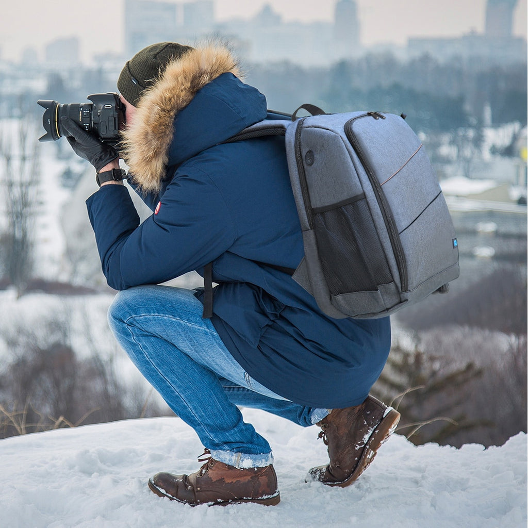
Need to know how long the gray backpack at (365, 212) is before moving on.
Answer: 1.6 ft.
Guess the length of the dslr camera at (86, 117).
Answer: 0.6 ft.
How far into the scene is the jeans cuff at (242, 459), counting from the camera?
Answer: 6.4 ft.
